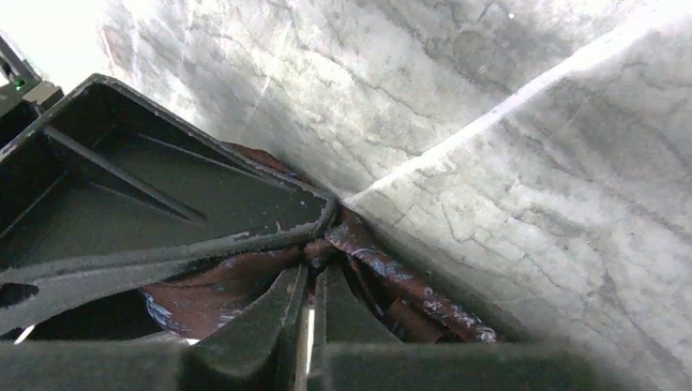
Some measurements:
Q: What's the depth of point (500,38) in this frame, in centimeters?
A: 7.1 cm
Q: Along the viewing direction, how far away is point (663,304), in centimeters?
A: 7.5 cm
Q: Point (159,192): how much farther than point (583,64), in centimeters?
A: 6.3 cm
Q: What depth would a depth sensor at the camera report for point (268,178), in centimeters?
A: 13.7 cm
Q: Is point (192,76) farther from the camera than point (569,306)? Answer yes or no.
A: yes
